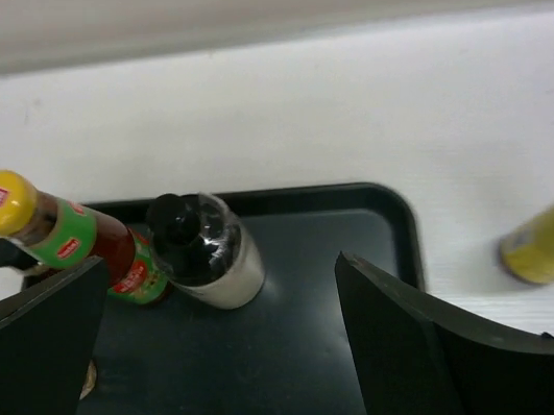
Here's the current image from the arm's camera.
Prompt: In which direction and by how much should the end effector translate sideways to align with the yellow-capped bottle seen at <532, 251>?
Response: 20.0 cm right

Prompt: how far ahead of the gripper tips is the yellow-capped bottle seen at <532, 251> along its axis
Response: around 6.8 cm

